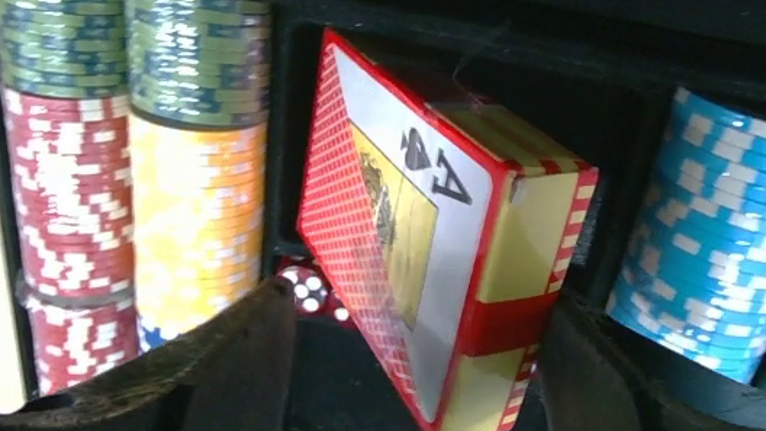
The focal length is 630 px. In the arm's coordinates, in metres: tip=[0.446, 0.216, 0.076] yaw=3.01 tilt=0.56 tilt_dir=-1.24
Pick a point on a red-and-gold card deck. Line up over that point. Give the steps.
Red-and-gold card deck: pixel (435, 247)
Spot straight below the gripper: (414, 294)
Gap right in the picture ≈ 0.010 m
Gap up in the picture ≈ 0.019 m
Picture right, in the arm's axes = (cos(yaw), sin(yaw)) = (cos(3.01), sin(3.01)) = (-0.991, 0.131)
Picture up, in the arm's axes = (-sin(yaw), cos(yaw)) = (-0.131, -0.991)
Move = gap right · picture right + gap up · picture up = 0.010 · (-0.991, 0.131) + 0.019 · (-0.131, -0.991) = (-0.012, -0.018) m
Target = tip + move = (0.446, 0.216) + (-0.012, -0.018) = (0.434, 0.198) m
Distance to move = √((-0.012)² + (-0.018)²) = 0.022 m
Lined up to begin with (within 0.02 m)? 0.022 ≥ 0.02, so no
